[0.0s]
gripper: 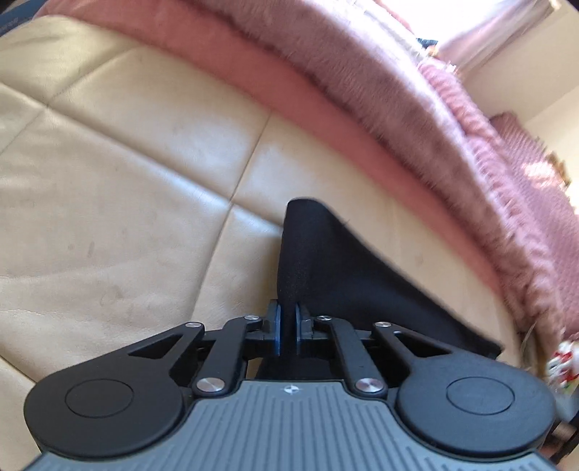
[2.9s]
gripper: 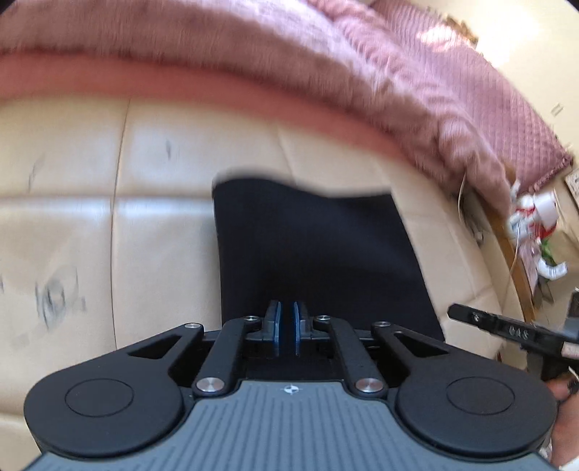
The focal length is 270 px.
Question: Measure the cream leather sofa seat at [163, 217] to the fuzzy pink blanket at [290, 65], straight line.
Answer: 33.3cm

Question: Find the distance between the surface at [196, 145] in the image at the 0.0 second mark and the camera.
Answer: 19.0cm

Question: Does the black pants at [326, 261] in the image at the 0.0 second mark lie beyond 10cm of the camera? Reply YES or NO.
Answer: YES

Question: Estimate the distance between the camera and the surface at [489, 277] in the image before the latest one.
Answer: 53.6cm

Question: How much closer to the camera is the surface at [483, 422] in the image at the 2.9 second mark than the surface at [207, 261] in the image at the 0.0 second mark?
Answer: 12.6cm

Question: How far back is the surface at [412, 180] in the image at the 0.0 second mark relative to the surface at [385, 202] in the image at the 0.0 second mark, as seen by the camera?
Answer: 6.2cm

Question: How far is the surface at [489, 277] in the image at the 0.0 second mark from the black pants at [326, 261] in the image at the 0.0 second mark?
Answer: 58.3cm

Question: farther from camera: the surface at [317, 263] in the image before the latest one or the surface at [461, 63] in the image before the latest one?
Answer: the surface at [461, 63] in the image before the latest one

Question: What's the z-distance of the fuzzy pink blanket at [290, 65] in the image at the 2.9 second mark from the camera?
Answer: 37.7cm

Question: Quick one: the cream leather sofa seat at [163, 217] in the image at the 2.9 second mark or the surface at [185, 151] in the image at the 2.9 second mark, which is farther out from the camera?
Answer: the surface at [185, 151] in the image at the 2.9 second mark

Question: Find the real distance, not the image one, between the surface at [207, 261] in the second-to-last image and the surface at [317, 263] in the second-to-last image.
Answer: 7.5cm

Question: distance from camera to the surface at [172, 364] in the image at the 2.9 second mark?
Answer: 6.6cm

